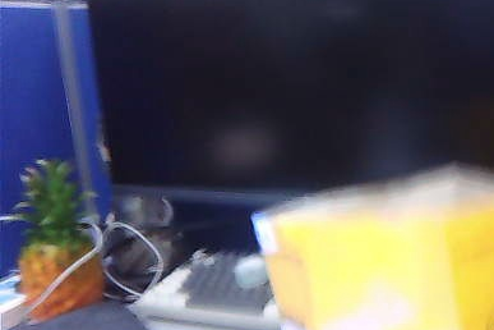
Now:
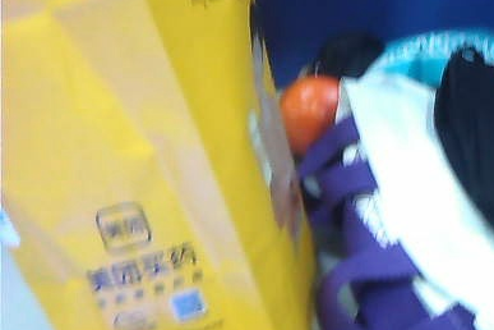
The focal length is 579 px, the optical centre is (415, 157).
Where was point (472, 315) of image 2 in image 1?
out of view
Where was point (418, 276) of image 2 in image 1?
out of view
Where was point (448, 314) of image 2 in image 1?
out of view
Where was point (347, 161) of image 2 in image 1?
out of view
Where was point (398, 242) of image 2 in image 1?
out of view
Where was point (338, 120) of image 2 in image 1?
out of view
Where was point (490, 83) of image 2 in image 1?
out of view
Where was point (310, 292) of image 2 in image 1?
out of view
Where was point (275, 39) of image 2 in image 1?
hidden
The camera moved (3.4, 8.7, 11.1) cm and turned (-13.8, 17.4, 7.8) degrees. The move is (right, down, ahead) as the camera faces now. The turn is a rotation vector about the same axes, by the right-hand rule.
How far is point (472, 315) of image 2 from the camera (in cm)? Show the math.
Match in image 1: out of view, so can't triangulate
Depth ≈ 29.6 cm
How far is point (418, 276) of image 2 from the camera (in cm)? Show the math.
Match in image 1: out of view, so can't triangulate
Depth ≈ 31.6 cm
